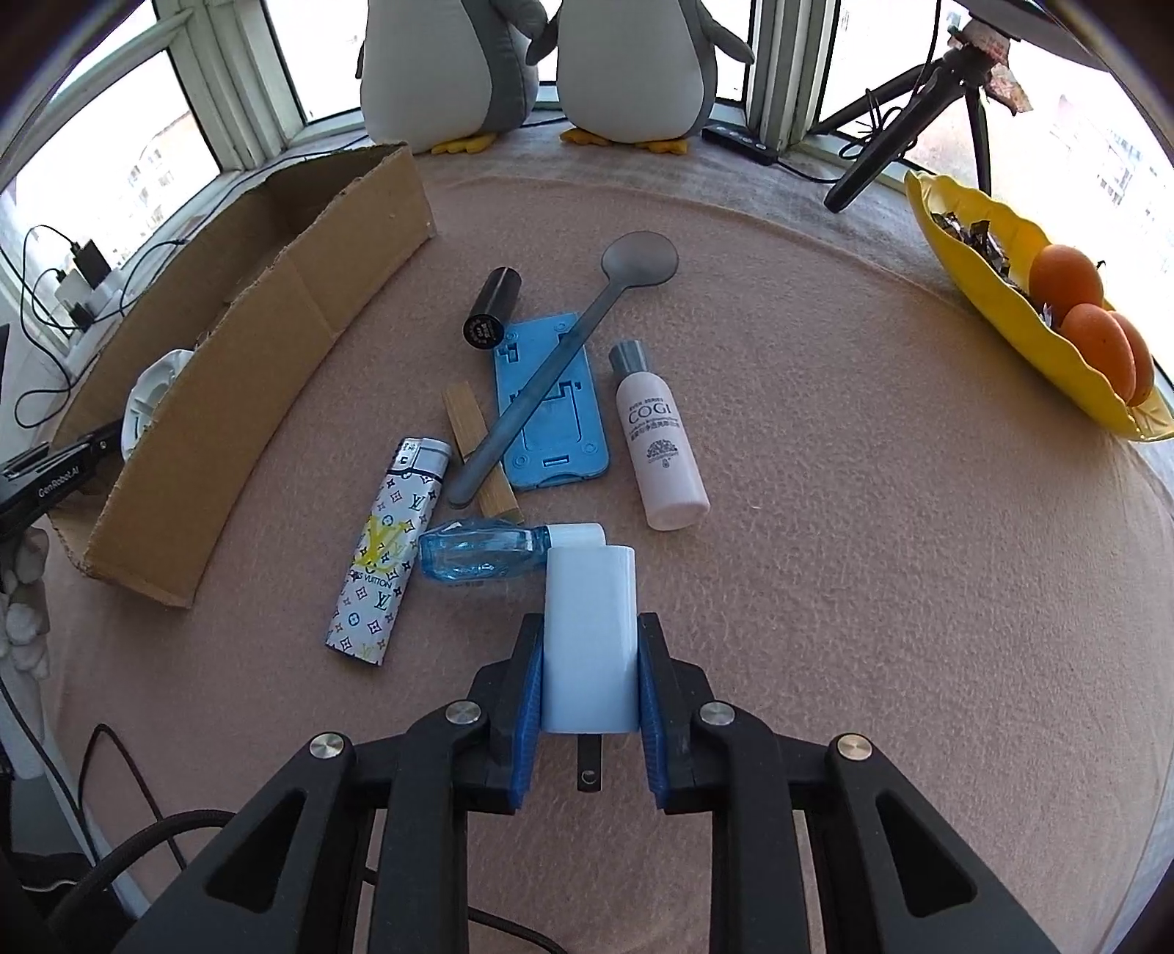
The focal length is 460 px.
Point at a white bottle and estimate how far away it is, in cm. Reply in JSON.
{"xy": [674, 498], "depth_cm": 13.2}
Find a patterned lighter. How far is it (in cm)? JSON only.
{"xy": [385, 555], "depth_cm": 13.9}
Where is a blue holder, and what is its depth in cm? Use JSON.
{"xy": [560, 445], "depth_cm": 15.8}
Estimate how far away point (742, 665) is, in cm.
13.0
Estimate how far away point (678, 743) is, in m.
0.071
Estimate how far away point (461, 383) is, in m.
0.163
